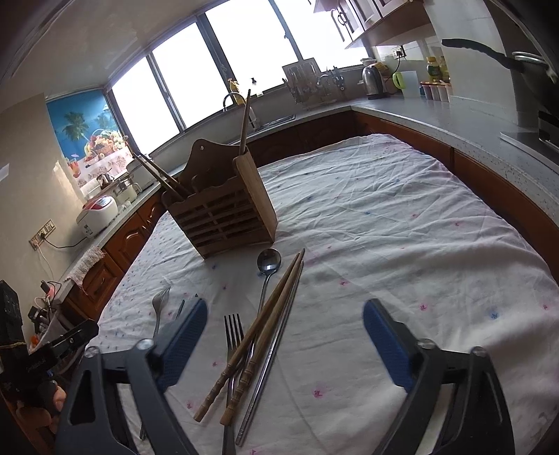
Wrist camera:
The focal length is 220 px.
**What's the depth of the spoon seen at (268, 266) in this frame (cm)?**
Somewhere near 27.8 cm.

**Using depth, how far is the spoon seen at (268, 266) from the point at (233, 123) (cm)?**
roughly 181.3 cm

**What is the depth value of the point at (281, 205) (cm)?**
The camera is 41.7 cm from the point at (281, 205).

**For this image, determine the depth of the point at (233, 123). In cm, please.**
Depth: 167.9 cm.

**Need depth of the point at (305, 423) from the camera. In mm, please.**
Looks like 123 mm.

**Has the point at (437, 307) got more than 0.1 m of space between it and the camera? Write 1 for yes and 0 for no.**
1

